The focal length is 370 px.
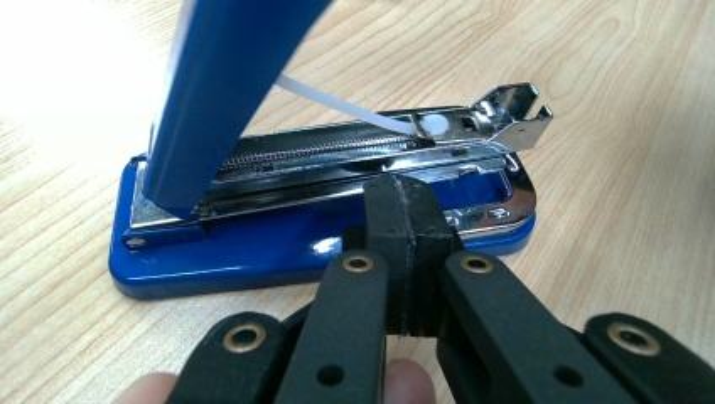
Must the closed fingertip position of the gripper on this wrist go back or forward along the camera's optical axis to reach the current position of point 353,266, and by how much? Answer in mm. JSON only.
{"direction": "back", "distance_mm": 46}

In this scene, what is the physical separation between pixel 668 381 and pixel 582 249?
9.0 cm

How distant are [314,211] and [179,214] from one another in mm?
38

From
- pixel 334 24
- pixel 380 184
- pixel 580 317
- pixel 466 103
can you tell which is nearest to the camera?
pixel 380 184

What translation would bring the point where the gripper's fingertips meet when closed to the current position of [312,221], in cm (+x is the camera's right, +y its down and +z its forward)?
(-2.3, -0.2, -0.2)

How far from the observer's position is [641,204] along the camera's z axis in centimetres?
14.1

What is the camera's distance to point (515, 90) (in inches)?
4.42

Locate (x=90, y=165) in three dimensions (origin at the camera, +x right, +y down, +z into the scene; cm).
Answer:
(-9.5, -1.3, 13.0)

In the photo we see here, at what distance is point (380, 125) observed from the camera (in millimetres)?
103

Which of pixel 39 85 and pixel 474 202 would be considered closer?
pixel 474 202

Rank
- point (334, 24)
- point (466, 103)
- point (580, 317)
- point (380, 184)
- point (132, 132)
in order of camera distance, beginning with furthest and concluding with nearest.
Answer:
point (334, 24), point (466, 103), point (132, 132), point (580, 317), point (380, 184)

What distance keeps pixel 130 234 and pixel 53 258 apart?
0.04 m

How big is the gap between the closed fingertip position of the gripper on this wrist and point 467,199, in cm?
3.0

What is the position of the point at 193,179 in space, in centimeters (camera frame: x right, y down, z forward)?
(-3.9, -0.6, 8.7)

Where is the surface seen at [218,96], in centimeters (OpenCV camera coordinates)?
(-2.6, -2.0, 6.8)

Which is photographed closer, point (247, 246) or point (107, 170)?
point (247, 246)

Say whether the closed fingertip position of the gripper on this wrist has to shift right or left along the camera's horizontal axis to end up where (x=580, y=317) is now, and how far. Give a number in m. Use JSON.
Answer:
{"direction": "right", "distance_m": 0.060}

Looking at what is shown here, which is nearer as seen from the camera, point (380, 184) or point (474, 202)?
point (380, 184)

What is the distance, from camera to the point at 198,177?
0.09 meters

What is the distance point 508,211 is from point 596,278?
1.56 inches

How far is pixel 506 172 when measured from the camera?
0.12 metres

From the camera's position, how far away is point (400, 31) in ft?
0.64

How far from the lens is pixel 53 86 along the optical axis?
15.0 cm

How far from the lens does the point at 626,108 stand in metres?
0.17

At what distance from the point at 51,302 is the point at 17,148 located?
0.07 m

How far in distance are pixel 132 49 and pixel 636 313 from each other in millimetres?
227

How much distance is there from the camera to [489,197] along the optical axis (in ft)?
0.41
